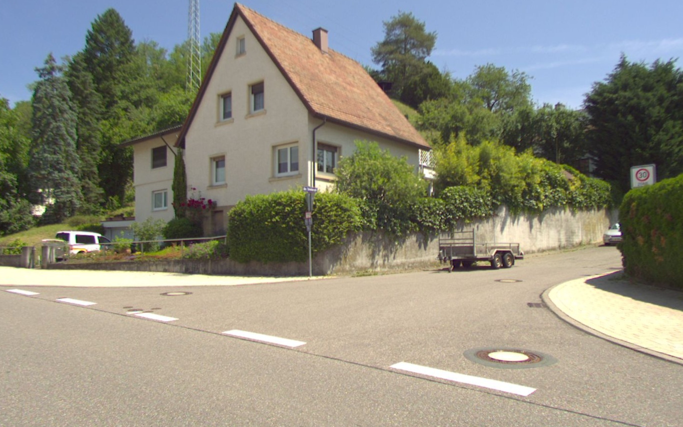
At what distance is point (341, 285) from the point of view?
13.9 metres

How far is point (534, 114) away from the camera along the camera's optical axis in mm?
35450

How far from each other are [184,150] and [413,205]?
38.2 ft

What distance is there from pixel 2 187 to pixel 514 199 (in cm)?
3517

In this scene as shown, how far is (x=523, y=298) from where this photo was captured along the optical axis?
428 inches

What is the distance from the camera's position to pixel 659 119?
3195 cm

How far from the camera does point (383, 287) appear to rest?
13213mm

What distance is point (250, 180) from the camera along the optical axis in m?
21.1

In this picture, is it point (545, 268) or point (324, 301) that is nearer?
point (324, 301)

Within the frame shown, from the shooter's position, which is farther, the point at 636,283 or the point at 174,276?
the point at 174,276

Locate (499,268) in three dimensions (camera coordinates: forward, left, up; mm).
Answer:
(18206, -5762, -1934)

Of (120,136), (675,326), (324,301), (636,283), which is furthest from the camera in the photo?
(120,136)

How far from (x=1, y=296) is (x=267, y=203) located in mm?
7747

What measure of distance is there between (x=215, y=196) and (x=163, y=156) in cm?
1006

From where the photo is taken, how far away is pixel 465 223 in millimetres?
21797

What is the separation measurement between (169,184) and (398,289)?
819 inches

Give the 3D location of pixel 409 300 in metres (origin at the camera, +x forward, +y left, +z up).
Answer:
(10.62, -1.44, -1.80)

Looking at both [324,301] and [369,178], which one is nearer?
[324,301]

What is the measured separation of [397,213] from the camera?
19010mm

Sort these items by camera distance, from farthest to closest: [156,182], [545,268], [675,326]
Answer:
[156,182], [545,268], [675,326]

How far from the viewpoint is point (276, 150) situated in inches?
808

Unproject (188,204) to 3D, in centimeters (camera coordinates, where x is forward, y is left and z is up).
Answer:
(2365, 727, 42)

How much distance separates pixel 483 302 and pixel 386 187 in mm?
8809
